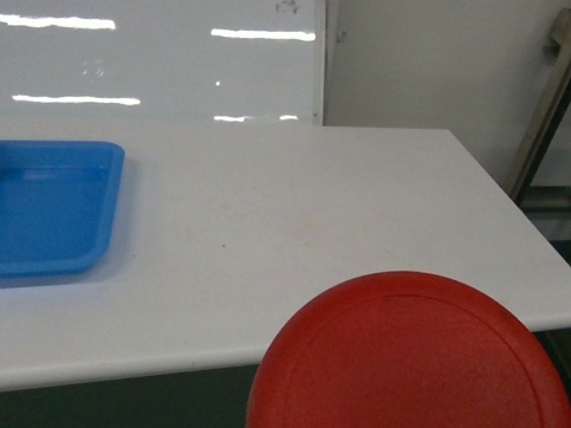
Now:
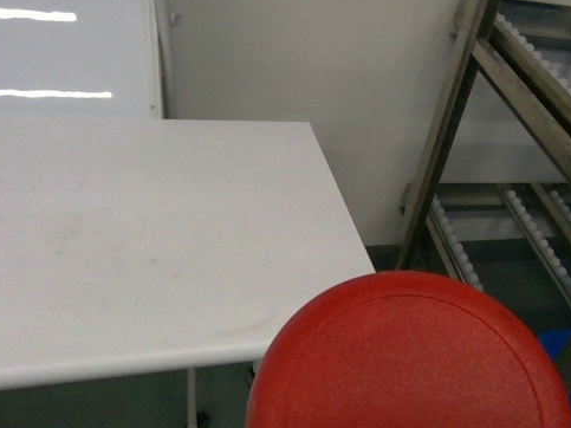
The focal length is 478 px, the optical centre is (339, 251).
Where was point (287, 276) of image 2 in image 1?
[497, 265]
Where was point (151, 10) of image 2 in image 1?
[322, 27]
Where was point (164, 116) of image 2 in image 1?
[324, 123]
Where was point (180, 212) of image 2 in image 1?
[384, 209]
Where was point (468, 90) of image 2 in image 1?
[568, 100]
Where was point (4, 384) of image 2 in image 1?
hidden
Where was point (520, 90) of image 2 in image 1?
out of view
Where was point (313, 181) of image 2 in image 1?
[478, 183]
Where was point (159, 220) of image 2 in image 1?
[371, 217]
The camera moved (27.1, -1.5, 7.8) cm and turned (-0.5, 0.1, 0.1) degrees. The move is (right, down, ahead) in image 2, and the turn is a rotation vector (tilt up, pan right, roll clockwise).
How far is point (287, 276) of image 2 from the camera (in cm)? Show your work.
Same point in image 1: (497, 265)
Lens distortion: small
Corrected for the turn = (497, 265) rotated by (0.5, -0.1, -0.1) degrees = (496, 261)
Parallax in x = 496 − 287 = 209 px
Pixels from centre = 496 − 339 = 157 px
Depth = (focal length × move right − pixels from centre × move ahead) / parallax = (478 × 27.1 − 157 × 7.8) / 209 = (12953.8 − 1224.6) / 209 = 11729.2 / 209 = 56.1 cm
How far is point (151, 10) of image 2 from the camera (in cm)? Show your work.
Same point in image 1: (322, 27)
Lens distortion: small
Corrected for the turn = (322, 27) rotated by (0.5, -0.1, -0.1) degrees = (321, 22)
Parallax in x = 321 − 151 = 170 px
Pixels from centre = 321 − 339 = -18 px
Depth = (focal length × move right − pixels from centre × move ahead) / parallax = (478 × 27.1 − (-18) × 7.8) / 170 = (12953.8 − (-140.4)) / 170 = 13094.2 / 170 = 77.0 cm
